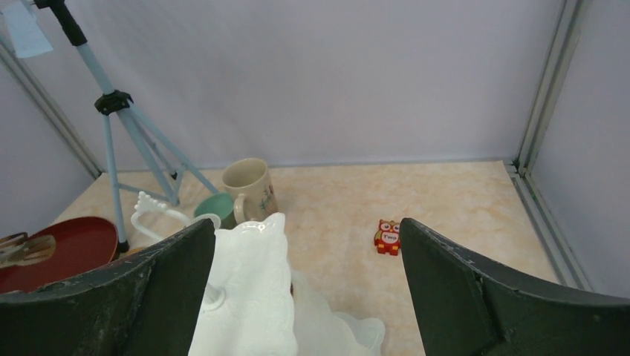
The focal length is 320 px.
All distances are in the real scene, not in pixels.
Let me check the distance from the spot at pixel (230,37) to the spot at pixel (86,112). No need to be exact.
0.49 metres.

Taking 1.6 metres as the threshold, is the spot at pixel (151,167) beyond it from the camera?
No.

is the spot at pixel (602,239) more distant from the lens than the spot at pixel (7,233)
No.

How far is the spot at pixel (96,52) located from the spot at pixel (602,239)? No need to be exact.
1.08 metres.

